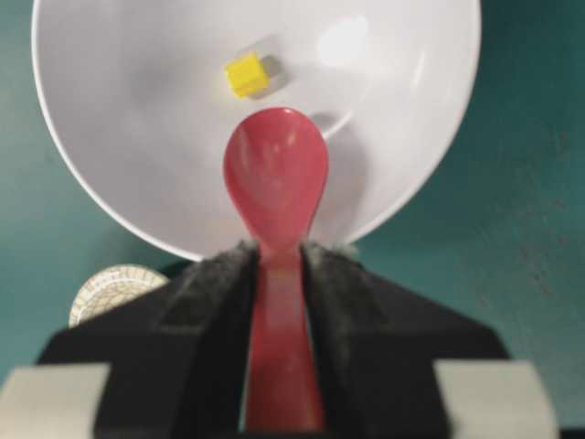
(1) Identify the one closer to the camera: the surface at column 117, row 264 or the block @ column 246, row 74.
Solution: block @ column 246, row 74
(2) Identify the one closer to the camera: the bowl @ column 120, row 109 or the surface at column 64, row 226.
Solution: bowl @ column 120, row 109
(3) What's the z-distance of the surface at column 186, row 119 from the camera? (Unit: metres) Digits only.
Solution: 0.239
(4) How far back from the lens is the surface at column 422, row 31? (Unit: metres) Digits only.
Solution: 0.208
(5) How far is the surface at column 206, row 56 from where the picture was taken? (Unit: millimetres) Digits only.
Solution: 239
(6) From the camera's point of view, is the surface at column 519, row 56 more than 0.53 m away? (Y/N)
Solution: N
